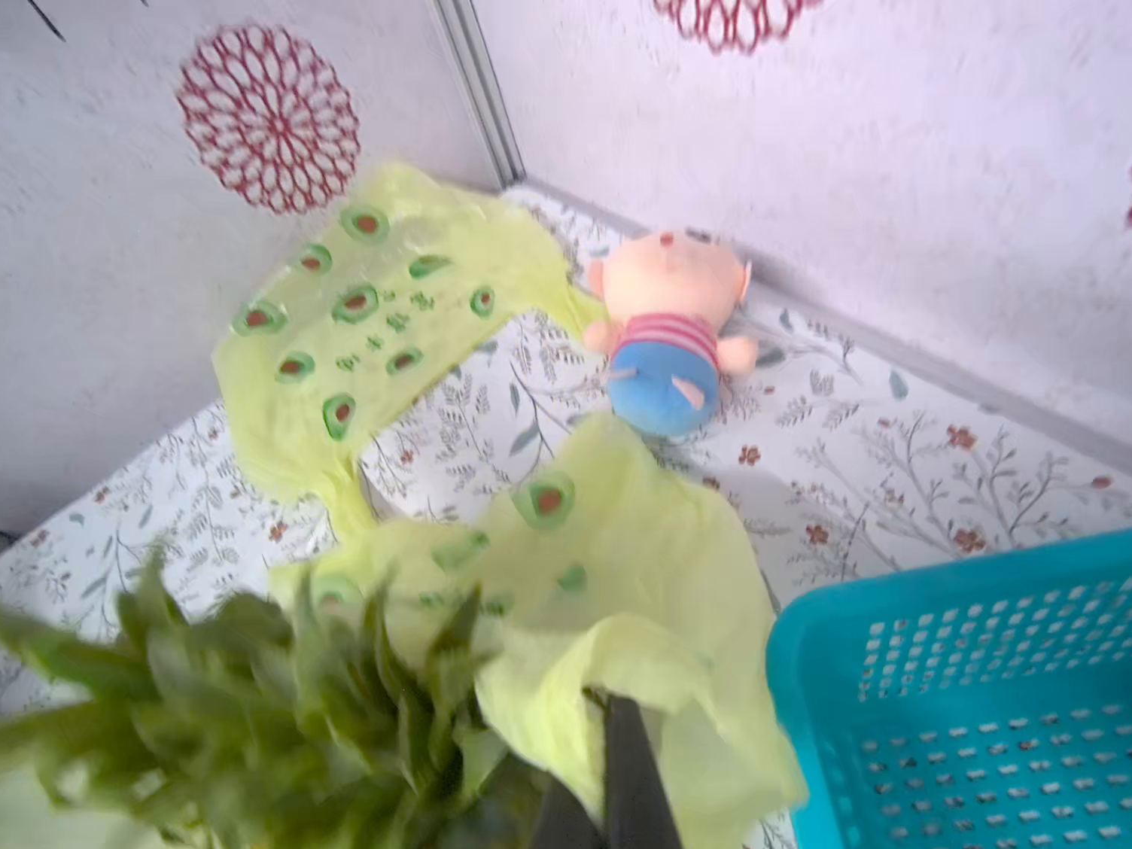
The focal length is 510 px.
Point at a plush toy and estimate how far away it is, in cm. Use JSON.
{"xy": [668, 284], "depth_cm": 39.4}
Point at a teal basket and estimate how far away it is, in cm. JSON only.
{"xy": [980, 691], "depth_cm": 27.3}
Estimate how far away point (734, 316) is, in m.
0.475
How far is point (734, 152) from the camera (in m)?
0.456
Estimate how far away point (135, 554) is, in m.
0.480
